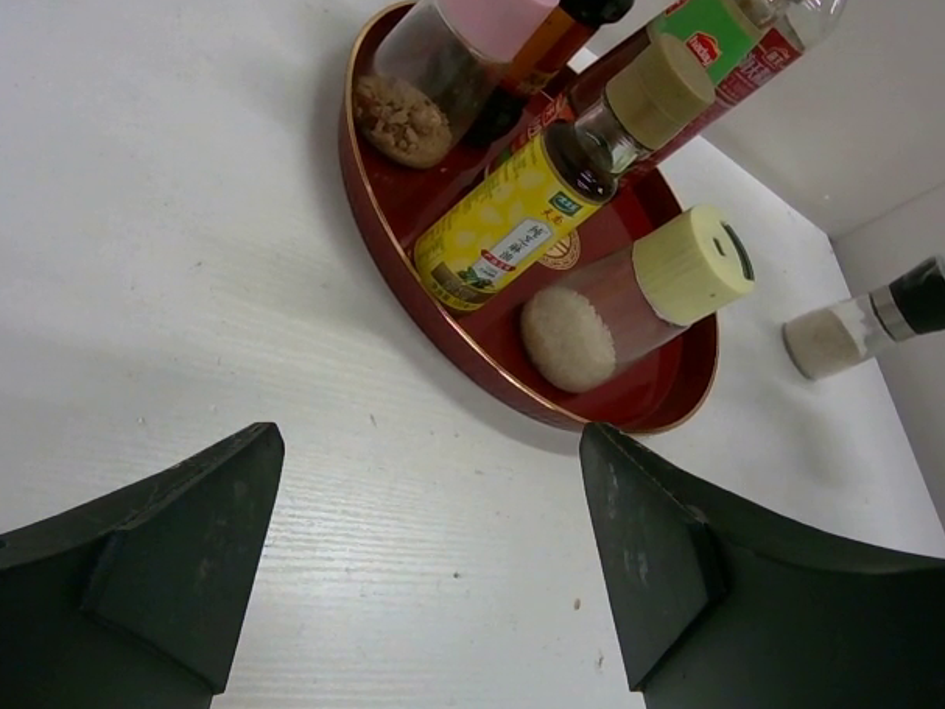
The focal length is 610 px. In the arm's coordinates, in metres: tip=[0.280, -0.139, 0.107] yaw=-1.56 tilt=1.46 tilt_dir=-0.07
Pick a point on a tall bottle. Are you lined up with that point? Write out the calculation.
Tall bottle: at (533, 67)
Spot straight below the gripper: (274, 528)
Error right in the picture ~ 0.077 m
Error up in the picture ~ 0.249 m
Picture right, in the arm's axes = (cos(yaw), sin(yaw)) = (cos(-1.56), sin(-1.56)) = (0.011, -1.000)
Picture up, in the arm's axes = (-sin(yaw), cos(yaw)) = (1.000, 0.011)
Move = error right * picture right + error up * picture up = 0.077 * (0.011, -1.000) + 0.249 * (1.000, 0.011) = (0.250, -0.074) m
New position = tip + move = (0.280, -0.139) + (0.250, -0.074) = (0.530, -0.213) m
Length of the move = sqrt(0.250**2 + (-0.074)**2) = 0.261 m
Lined up (within 0.02 m)? 0.261 >= 0.02, so no
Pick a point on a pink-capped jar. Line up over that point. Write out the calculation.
Pink-capped jar: at (430, 80)
Spot straight below the gripper: (274, 528)
Error right in the picture ~ 0.020 m
Error up in the picture ~ 0.206 m
Picture right, in the arm's axes = (cos(yaw), sin(yaw)) = (cos(-1.56), sin(-1.56)) = (0.011, -1.000)
Picture up, in the arm's axes = (-sin(yaw), cos(yaw)) = (1.000, 0.011)
Move = error right * picture right + error up * picture up = 0.020 * (0.011, -1.000) + 0.206 * (1.000, 0.011) = (0.206, -0.018) m
New position = tip + move = (0.280, -0.139) + (0.206, -0.018) = (0.486, -0.157) m
Length of the move = sqrt(0.206**2 + (-0.018)**2) = 0.207 m
Lined up before moving (within 0.02 m)? 0.207 >= 0.02, so no
